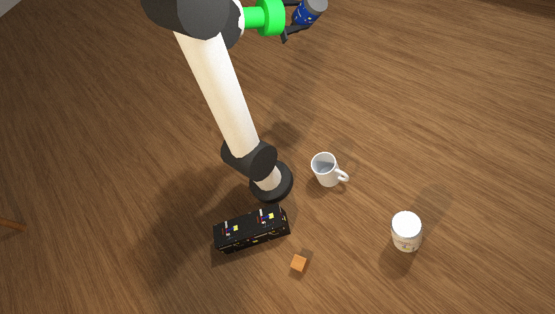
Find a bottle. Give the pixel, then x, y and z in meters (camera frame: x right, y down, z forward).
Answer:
(308, 12), at (0.071, -0.332, 0.729)

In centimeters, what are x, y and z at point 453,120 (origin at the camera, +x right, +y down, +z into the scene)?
(49.3, -10.2, 89.1)

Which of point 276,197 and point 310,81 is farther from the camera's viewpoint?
point 310,81

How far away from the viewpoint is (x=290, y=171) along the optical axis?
0.972m

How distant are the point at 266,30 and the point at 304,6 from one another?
10.3 centimetres

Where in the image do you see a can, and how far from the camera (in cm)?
(406,230), 67.8 cm

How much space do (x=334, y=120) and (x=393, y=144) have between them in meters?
0.202

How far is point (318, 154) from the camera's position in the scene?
88.8cm

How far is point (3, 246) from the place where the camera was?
1.273 m

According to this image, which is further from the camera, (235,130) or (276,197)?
(276,197)

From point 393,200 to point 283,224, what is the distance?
29.9cm

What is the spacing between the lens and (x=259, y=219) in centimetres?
86.2

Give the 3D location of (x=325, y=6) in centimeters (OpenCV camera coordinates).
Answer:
(11.0, -34.4, 73.0)

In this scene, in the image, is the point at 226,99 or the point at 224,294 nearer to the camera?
the point at 226,99

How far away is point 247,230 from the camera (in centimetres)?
85.8

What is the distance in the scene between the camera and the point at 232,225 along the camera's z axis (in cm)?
88.2

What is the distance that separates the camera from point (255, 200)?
3.224ft

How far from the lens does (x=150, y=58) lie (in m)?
1.583

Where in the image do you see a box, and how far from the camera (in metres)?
[250,229], 0.857 metres

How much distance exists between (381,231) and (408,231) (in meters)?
0.141

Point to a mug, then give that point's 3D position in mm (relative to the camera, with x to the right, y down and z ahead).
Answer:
(325, 165), at (143, 26, 946)
